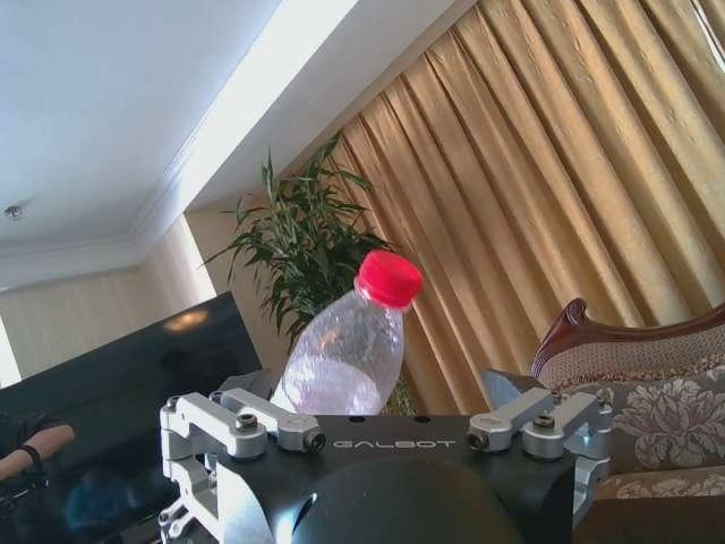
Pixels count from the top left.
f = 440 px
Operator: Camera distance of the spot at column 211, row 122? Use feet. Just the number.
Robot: 7.8
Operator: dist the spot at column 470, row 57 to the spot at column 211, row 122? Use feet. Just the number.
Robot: 4.6
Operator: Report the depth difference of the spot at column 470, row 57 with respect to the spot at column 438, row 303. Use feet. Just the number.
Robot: -1.3
